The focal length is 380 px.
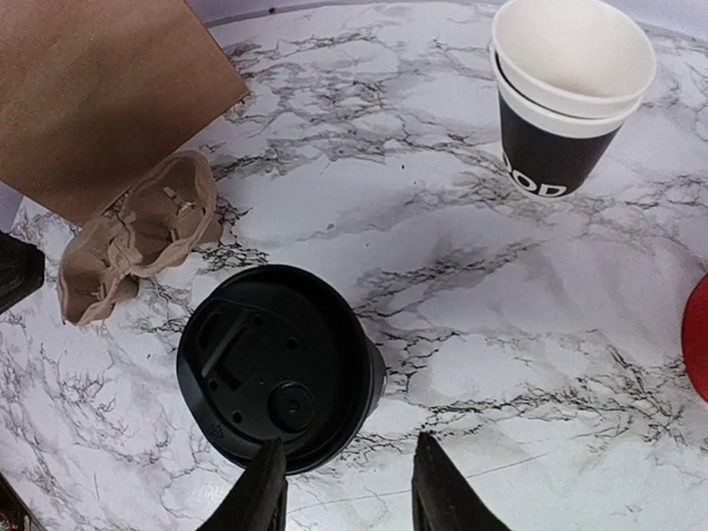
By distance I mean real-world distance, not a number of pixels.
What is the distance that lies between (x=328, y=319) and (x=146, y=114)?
12.49 inches

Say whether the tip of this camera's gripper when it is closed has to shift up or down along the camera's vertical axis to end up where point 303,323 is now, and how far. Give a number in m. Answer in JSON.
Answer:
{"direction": "up", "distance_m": 0.029}

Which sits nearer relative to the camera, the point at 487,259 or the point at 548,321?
the point at 548,321

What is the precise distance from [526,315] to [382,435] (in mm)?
123

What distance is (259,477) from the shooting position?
73mm

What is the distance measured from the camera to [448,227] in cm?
26.5

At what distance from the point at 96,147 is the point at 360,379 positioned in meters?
0.360

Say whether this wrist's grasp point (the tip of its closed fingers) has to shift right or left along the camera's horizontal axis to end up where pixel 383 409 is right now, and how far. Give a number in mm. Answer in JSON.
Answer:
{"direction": "right", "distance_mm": 24}

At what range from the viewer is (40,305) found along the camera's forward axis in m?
0.386

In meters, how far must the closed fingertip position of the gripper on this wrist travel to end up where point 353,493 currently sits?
0.167

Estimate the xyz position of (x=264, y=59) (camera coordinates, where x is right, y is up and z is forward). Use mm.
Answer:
(-90, 230, 386)

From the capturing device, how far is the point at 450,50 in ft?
1.034

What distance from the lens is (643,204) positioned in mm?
224

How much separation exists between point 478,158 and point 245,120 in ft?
0.754

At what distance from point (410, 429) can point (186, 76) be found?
1.184 feet

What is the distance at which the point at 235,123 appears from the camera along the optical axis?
1.190 ft

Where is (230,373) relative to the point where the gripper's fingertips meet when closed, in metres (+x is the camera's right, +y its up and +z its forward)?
(-0.047, 0.008, 0.050)

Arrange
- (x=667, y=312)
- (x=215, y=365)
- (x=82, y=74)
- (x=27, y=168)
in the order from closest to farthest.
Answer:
(x=215, y=365) < (x=667, y=312) < (x=82, y=74) < (x=27, y=168)

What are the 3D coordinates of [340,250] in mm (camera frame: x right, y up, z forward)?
(-3, 9, 283)

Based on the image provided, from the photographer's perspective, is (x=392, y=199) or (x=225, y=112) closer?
(x=392, y=199)

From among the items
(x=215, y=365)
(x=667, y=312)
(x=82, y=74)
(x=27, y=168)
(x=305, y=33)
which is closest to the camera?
(x=215, y=365)

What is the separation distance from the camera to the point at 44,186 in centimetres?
31.7

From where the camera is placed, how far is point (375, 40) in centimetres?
34.6

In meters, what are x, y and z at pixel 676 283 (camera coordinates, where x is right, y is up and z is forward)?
(0.236, -0.015, 0.200)

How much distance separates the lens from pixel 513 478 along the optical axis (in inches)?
7.84

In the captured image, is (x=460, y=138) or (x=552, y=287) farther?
(x=460, y=138)

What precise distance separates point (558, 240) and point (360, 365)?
18.1 cm
